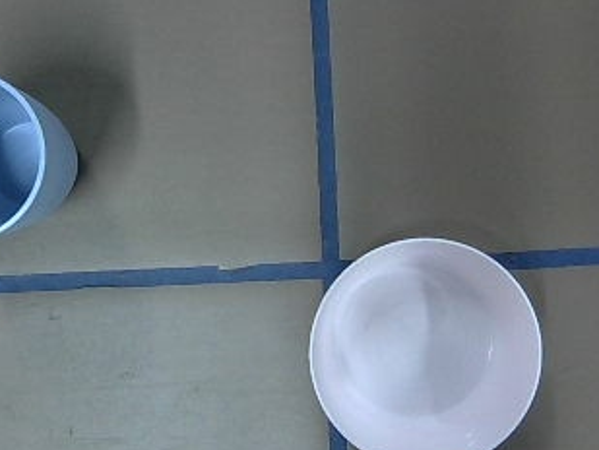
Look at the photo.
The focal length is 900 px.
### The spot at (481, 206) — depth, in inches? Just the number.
19.7

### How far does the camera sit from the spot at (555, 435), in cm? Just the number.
50.4

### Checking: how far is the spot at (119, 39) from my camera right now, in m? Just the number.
0.498

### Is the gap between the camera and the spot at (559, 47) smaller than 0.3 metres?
no

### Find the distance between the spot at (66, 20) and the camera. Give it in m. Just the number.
0.498

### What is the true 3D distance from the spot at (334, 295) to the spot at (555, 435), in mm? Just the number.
151

